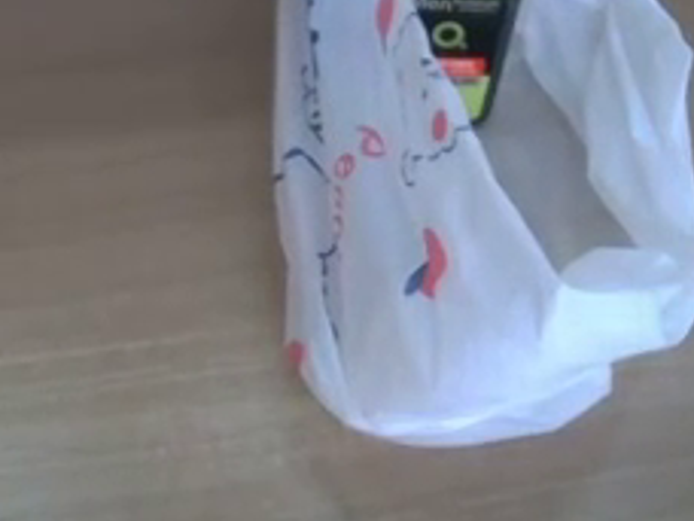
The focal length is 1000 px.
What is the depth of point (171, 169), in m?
0.517
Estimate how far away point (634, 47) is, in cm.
50.2
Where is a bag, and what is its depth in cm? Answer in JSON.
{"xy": [494, 242], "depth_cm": 32.6}
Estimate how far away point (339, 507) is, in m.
0.412
